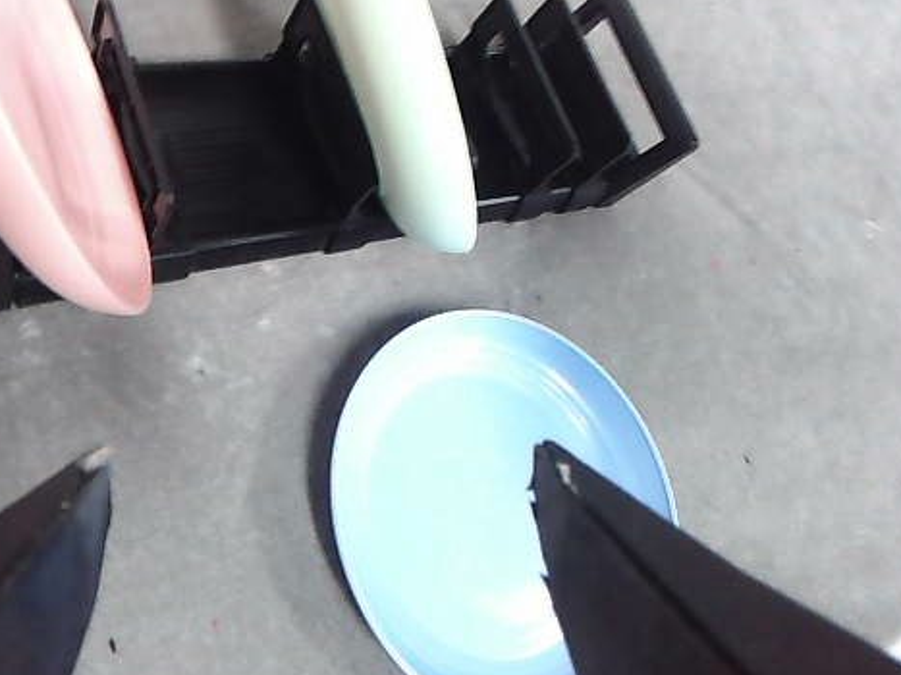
right or left: where does the black rack seen at column 251, row 161 have to go to get to the blue plate seen at column 448, row 411? Answer: Right
Does moving the gripper forward 10 cm result in the fingertips stopping short of the blue plate seen at column 448, row 411? True or false? Answer: True
Where is the black rack seen at column 251, row 161 vertically in the frame compared to the blue plate seen at column 448, row 411, up or down? Answer: Up
